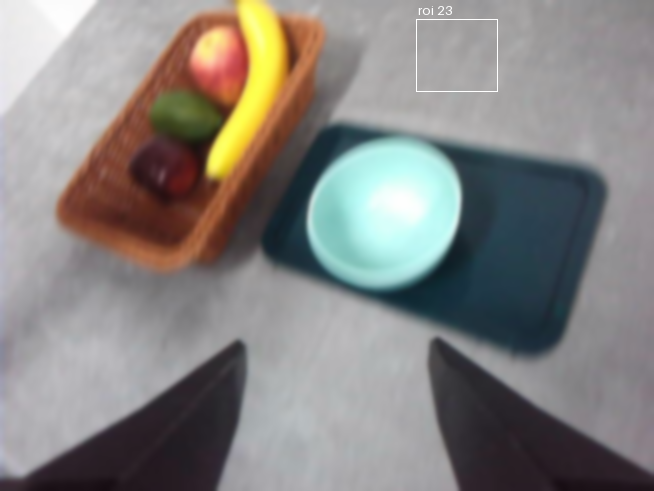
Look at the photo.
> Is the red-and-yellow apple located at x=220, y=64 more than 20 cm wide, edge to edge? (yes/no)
no
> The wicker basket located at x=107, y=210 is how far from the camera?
49.7 cm
